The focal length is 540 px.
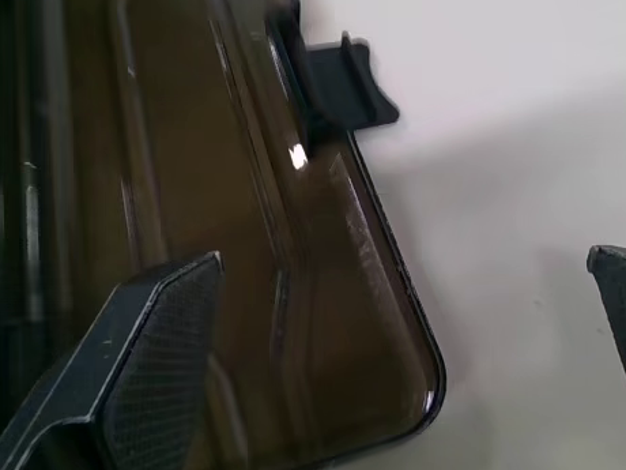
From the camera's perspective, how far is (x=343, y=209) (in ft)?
0.465

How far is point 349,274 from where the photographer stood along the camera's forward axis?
0.434ft

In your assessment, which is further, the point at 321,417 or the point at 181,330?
the point at 321,417

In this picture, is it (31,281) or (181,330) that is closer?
(181,330)

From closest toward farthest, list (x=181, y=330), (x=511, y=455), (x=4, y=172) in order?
(x=181, y=330) < (x=511, y=455) < (x=4, y=172)

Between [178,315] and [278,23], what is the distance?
0.399 ft

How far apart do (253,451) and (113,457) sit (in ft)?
0.177

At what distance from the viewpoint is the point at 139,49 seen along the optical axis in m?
0.170

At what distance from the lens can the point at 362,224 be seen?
13.9cm

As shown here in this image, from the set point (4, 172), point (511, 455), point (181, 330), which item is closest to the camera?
point (181, 330)

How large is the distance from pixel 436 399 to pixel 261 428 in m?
0.038

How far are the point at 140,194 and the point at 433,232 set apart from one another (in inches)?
3.12

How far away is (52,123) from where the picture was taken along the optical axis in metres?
0.155

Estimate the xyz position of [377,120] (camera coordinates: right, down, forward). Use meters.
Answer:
(0.019, -0.033, 0.156)

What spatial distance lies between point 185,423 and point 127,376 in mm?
21

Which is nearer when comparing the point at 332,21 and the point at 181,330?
the point at 181,330

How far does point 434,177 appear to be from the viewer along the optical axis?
0.153 metres

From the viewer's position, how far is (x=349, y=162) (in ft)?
0.485

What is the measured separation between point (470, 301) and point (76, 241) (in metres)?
0.101

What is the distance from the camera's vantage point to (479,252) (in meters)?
0.139

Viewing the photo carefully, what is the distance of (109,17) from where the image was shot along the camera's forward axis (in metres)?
0.177

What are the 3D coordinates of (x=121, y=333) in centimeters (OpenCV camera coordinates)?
(-2.4, 1.2, 6.8)

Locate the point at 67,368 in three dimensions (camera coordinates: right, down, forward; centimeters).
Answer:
(-2.9, 1.6, 6.4)
